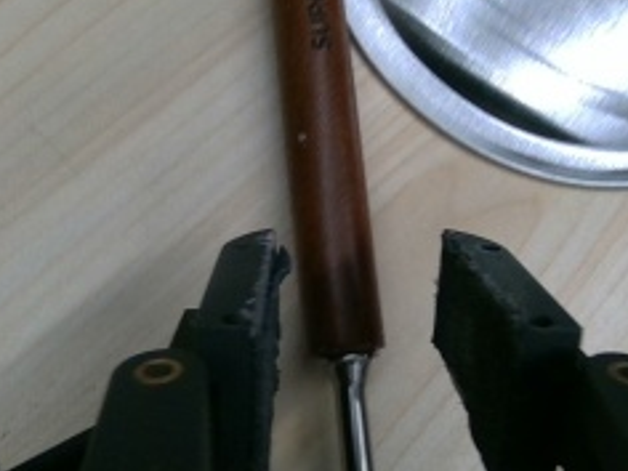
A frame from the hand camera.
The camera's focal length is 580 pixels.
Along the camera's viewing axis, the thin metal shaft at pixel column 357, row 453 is 12.5 cm out.
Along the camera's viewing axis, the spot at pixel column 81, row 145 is 14.0 cm out.
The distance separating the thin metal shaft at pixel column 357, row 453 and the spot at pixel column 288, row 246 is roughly 5.0 cm.
